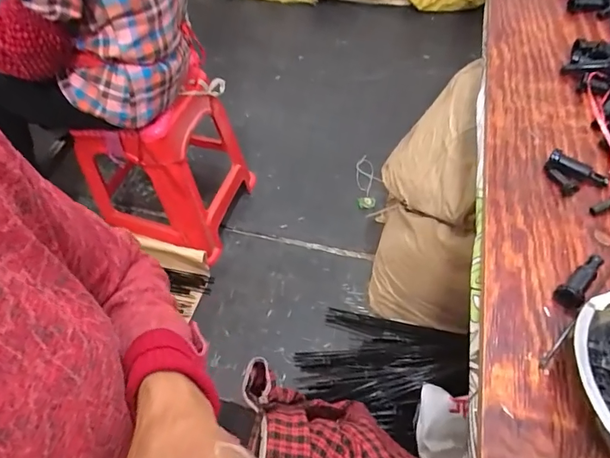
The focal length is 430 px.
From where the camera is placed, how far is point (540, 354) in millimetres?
415

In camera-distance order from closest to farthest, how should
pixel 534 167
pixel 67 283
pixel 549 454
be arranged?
pixel 67 283
pixel 549 454
pixel 534 167

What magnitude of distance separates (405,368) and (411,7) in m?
2.08

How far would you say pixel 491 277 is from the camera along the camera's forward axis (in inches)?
17.89

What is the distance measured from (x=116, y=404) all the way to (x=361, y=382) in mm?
935

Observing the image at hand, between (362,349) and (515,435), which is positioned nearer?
(515,435)

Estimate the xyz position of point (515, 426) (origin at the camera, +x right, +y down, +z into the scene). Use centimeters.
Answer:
(17.7, 16.7, 38.0)

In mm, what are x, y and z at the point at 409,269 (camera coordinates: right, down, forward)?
(265, 103, 1129)

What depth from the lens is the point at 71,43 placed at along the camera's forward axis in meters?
0.85

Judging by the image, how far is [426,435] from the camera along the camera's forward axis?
100.5 cm

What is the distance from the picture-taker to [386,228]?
4.079 feet

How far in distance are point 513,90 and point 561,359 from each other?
402 mm

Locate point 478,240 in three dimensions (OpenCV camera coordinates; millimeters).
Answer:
(205, 14, 527)

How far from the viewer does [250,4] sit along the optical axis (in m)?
2.44

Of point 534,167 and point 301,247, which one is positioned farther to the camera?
point 301,247

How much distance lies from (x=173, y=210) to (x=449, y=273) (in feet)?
2.40

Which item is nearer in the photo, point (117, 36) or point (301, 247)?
point (117, 36)

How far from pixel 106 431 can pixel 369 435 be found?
0.45m

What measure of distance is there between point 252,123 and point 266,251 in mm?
666

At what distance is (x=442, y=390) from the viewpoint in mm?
1013

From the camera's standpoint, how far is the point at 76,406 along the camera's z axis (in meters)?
0.21

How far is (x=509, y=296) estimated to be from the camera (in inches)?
17.83

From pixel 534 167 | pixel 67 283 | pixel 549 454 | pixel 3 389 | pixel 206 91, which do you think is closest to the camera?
pixel 3 389
